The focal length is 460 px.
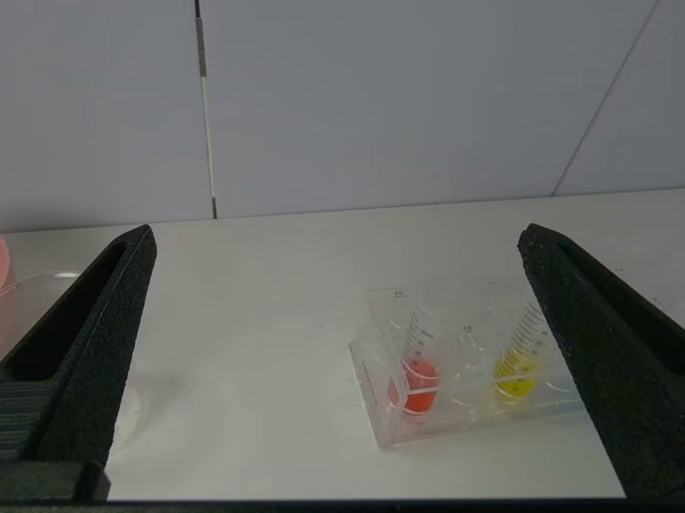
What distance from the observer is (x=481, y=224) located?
51.6 centimetres

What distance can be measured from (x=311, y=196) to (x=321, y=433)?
0.244 metres

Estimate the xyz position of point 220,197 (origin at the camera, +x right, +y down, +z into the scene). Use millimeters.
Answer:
(-123, -60, 454)

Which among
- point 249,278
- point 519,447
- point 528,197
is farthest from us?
point 528,197

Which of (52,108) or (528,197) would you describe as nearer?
(52,108)

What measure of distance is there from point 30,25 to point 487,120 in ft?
1.320

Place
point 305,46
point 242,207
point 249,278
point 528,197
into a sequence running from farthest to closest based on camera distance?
1. point 528,197
2. point 242,207
3. point 249,278
4. point 305,46

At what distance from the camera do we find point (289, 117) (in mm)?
413

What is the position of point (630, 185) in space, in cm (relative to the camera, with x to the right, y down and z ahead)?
(35.0, -8.7, 58.9)

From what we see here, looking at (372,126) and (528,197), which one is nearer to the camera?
(372,126)

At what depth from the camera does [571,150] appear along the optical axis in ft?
1.723

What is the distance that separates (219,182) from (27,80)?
17.6cm

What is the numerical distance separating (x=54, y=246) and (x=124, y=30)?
21.4 centimetres

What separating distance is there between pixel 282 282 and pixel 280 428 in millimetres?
139

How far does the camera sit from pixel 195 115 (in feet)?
1.274

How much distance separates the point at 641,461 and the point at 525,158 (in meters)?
0.483

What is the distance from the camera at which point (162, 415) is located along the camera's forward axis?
1.050 feet

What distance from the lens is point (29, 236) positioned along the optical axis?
42.2 centimetres

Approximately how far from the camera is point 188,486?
289 millimetres

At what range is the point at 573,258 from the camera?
0.106m

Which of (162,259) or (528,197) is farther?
(528,197)

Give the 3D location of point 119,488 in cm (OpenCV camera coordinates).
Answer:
(-14.3, 14.9, 28.2)

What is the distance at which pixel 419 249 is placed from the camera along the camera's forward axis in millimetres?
475
